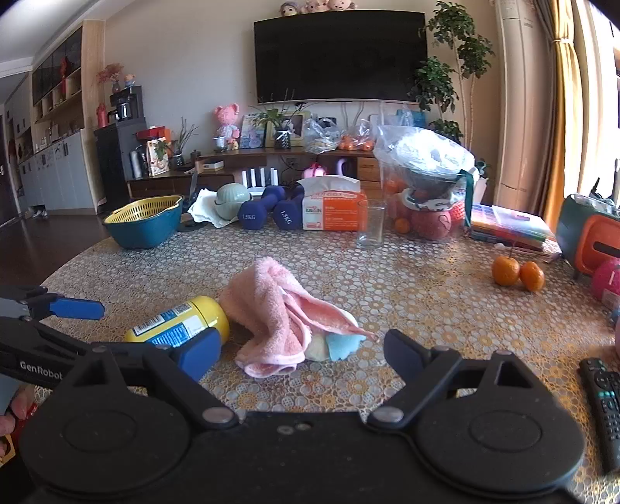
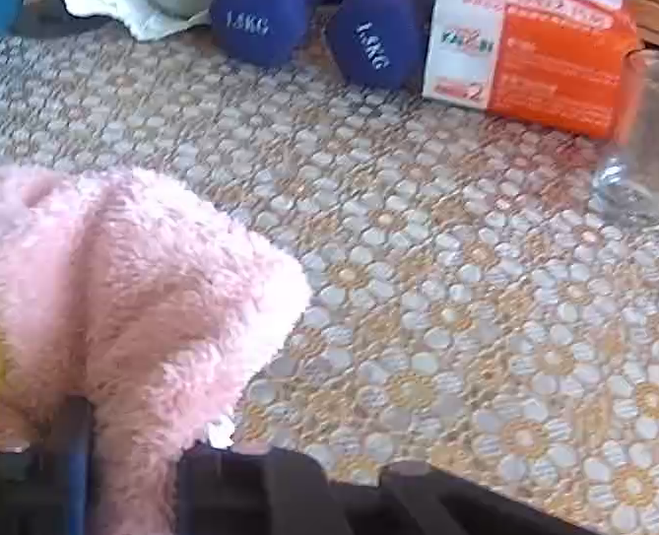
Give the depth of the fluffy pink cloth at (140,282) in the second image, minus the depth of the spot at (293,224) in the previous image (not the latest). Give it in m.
-0.46
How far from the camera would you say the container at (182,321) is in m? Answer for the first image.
0.26
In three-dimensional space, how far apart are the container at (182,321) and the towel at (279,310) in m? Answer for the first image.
0.10
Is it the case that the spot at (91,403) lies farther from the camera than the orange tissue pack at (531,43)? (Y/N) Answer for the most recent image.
N.
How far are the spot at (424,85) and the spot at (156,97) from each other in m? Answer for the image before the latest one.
2.26
